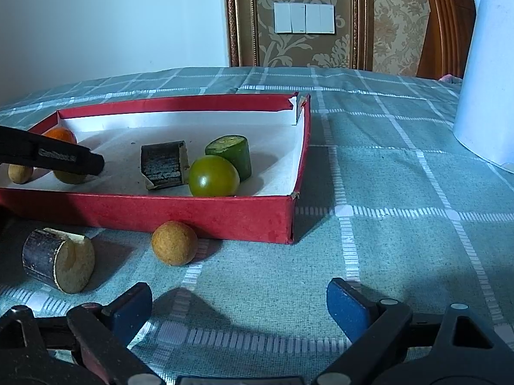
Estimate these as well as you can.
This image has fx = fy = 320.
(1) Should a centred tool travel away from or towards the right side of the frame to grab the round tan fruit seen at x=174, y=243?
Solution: Away from
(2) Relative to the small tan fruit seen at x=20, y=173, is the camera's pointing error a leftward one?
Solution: No
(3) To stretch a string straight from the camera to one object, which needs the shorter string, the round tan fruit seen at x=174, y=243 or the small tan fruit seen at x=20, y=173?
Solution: The round tan fruit
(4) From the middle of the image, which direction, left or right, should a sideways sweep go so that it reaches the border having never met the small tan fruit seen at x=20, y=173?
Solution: Right
